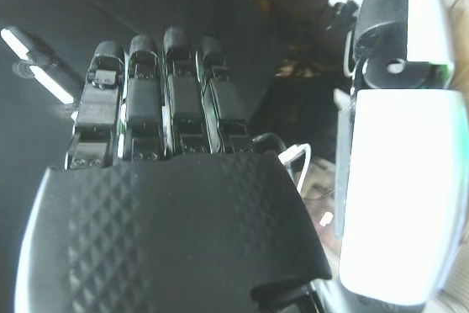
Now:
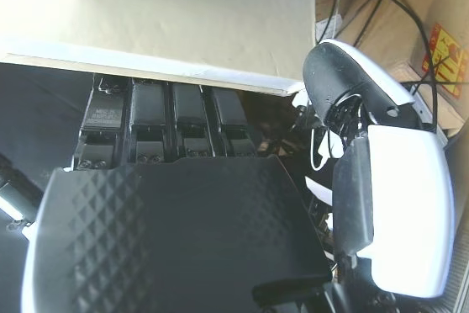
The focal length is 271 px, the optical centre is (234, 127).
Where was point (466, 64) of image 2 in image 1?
out of view
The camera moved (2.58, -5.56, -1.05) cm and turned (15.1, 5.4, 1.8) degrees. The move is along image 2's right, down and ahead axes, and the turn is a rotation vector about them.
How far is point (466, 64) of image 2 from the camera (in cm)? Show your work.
Match in image 1: out of view, so can't triangulate
Depth ~ 58.1 cm
